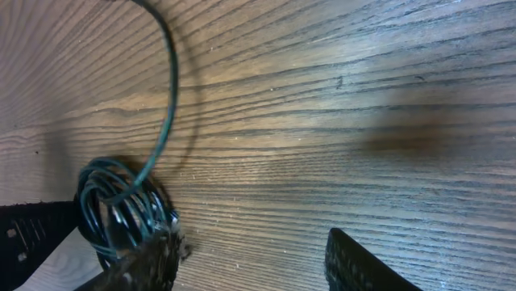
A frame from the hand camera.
What's the distance between the gripper's fingertips and the coil @ (122, 212)?
16cm.
